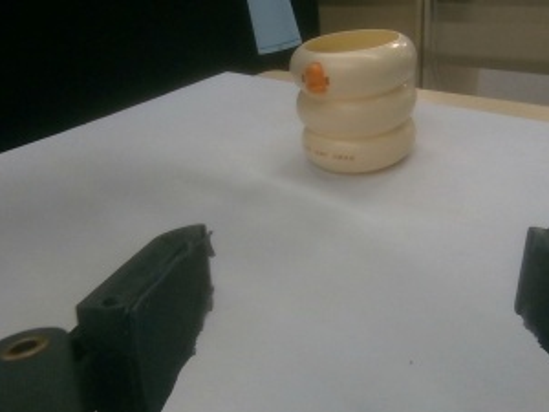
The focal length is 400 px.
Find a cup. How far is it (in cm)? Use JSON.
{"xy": [352, 68], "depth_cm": 28.8}
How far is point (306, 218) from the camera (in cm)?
29.8
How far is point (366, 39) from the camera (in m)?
0.353
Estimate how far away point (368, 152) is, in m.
0.326
